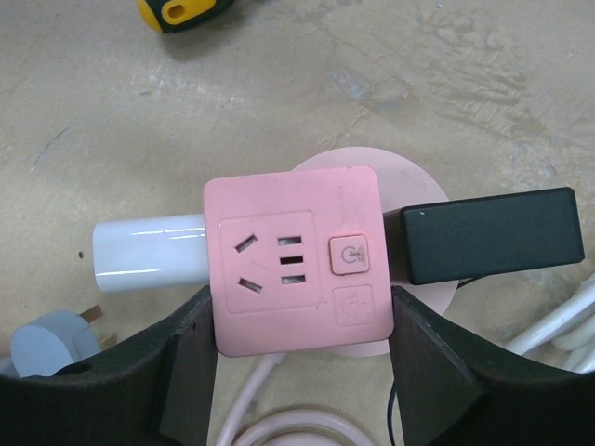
(1) Please report the distance between the lens and the point at 366,151.
Solution: 19.3cm
(2) Compute the norm of the vector from the point at 588,165 to the point at 535,353.
Solution: 11.1cm
(3) The point at 535,353 — depth?
Solution: 20.6cm
(4) What's the depth to the point at 260,195?
Solution: 13.0cm
(5) Is it the case that the point at 588,165 lies farther from the camera than the point at 588,351? Reply YES or NO.
Solution: YES
